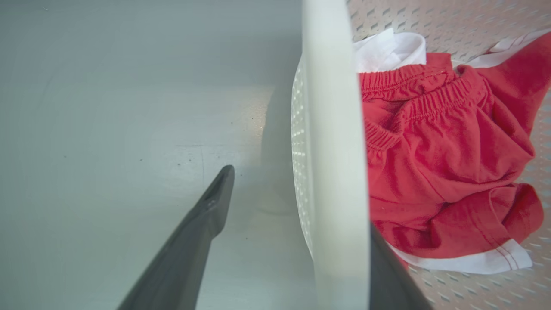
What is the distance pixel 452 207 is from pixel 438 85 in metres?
0.10

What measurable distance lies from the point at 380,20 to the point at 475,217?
0.17 meters

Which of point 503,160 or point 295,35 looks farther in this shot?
point 295,35

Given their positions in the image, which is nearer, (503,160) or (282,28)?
(503,160)

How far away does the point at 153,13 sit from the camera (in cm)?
18.2

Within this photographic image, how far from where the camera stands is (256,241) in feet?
0.68

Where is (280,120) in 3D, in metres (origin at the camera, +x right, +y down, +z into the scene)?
(0.005, -0.043, 0.206)

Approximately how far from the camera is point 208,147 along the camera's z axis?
0.647 ft

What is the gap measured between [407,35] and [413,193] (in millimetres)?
121

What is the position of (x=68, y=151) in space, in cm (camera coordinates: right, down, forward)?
(-18.4, -1.1, 17.9)

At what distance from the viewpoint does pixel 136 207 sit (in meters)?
0.19

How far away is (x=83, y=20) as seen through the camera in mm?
173

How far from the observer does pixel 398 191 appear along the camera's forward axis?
162 millimetres

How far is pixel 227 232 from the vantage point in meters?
0.20

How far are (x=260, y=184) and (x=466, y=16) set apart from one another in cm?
21.1

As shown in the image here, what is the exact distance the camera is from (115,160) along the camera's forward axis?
0.610ft

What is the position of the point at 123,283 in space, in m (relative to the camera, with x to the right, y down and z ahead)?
(-0.144, 0.112, 0.192)

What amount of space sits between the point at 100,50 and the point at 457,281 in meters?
0.35

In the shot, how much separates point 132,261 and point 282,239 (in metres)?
0.14

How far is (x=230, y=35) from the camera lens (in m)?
0.19
